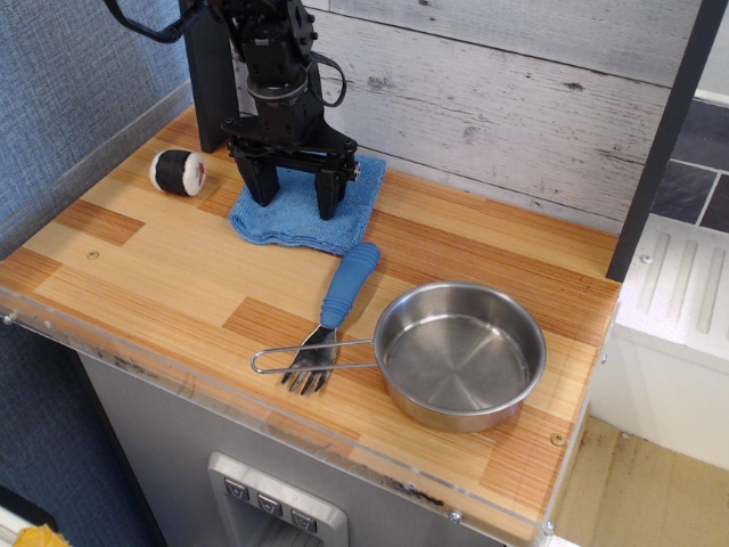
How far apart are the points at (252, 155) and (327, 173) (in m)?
0.062
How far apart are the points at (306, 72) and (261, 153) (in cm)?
7.3
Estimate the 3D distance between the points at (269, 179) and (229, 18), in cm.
14.2
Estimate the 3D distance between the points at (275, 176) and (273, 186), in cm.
0.8
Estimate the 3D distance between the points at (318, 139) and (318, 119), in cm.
2.3
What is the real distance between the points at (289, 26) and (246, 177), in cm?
12.5
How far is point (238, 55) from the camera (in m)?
0.439
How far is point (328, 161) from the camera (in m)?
0.482
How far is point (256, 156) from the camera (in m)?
0.504
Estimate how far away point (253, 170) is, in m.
0.505
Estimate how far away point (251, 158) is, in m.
0.499
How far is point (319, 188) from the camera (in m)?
0.492
